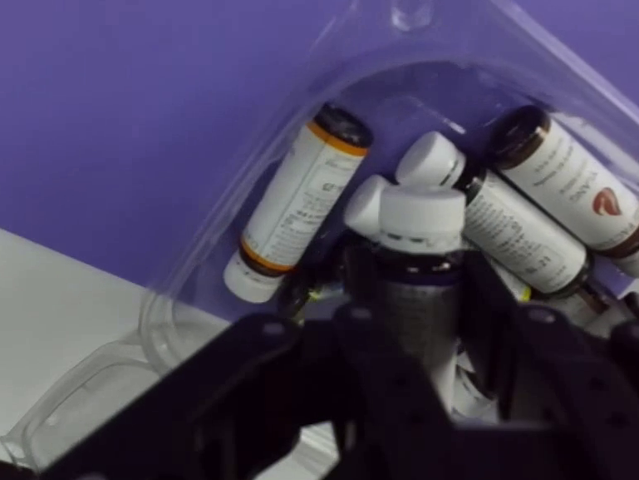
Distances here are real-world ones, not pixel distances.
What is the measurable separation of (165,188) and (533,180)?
13.7 cm

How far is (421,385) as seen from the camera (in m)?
0.10

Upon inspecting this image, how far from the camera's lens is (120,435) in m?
0.09

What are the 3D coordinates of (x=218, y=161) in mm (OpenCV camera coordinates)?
(-39, -30, 233)

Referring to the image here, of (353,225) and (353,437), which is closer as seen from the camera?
(353,437)

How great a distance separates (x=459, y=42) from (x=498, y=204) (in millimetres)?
57

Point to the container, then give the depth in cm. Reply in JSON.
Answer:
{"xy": [463, 27], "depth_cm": 20.3}

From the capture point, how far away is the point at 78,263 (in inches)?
10.21

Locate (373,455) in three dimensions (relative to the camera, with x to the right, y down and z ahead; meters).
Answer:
(0.007, 0.030, 0.086)

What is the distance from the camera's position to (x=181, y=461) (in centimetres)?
8.8

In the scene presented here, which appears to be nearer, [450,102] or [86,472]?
[86,472]

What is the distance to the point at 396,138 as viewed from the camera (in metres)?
0.23

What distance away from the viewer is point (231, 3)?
7.95 inches

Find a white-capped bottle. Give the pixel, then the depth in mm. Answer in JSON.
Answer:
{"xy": [424, 302], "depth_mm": 159}

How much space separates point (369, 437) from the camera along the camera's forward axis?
3.48 inches

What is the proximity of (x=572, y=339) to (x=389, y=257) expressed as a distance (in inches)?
2.15

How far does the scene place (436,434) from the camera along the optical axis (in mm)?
86

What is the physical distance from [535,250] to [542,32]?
75 mm

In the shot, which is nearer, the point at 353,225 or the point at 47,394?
the point at 353,225
